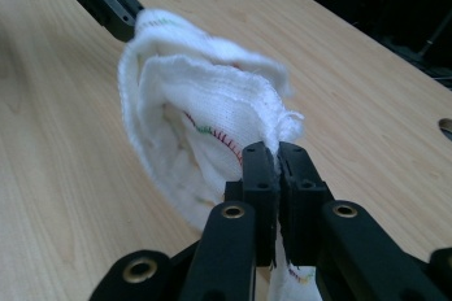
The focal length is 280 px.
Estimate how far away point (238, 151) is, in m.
0.134
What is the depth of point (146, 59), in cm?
15.5
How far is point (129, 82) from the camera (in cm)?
15.5
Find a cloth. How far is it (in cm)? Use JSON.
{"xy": [201, 88], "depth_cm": 13.7}
